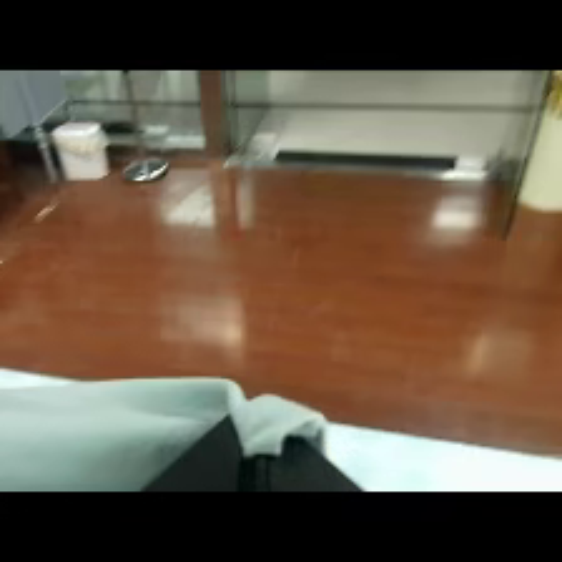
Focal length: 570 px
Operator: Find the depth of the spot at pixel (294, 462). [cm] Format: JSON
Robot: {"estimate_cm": 14.7}
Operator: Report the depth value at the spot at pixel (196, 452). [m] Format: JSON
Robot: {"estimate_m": 0.151}
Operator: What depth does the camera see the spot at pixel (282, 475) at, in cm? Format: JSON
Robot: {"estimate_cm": 14.1}
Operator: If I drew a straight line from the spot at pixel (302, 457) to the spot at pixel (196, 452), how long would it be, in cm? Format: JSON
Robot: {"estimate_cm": 2.8}
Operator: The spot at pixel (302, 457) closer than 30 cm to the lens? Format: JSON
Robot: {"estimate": true}
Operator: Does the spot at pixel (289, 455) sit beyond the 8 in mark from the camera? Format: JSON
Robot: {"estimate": false}
